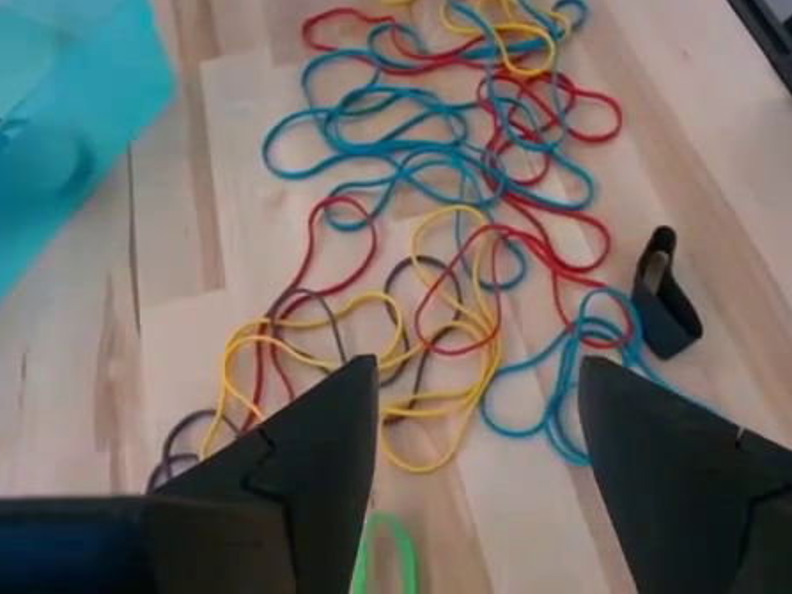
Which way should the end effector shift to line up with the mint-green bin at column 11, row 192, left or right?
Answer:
left
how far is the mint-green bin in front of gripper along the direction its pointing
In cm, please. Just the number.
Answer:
16.4
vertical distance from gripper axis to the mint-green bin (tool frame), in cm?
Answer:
0.4 up
